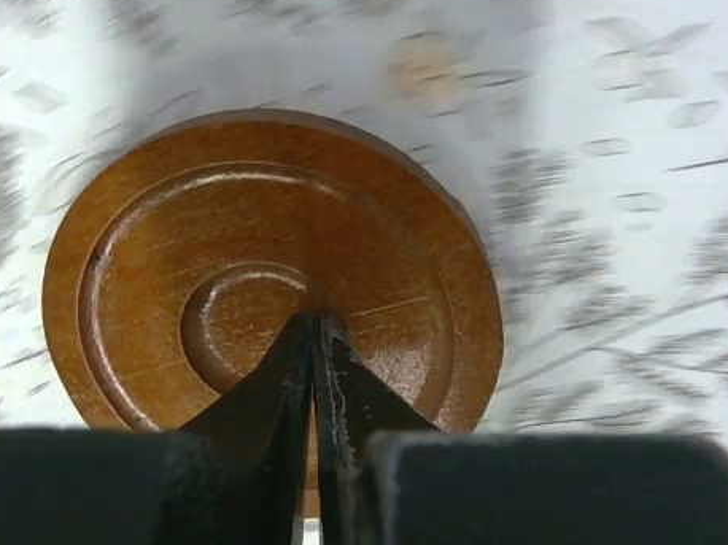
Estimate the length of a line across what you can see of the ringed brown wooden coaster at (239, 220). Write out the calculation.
Actual span ≈ 10.6 cm
Edges: (46, 270), (488, 270)
Apparent span = 488 - 46 = 442 px
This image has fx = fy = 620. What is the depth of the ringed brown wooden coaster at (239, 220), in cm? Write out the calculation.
Distance from the camera = focal length * actual span / apparent span = 620 * 10.6 / 442 = 14.9 cm
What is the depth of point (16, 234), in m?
0.154
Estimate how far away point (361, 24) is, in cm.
12.7
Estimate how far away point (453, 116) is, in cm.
13.2
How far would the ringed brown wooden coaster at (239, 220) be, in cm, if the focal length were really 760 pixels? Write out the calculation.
Distance from the camera = focal length * actual span / apparent span = 760 * 10.6 / 442 = 18.2 cm
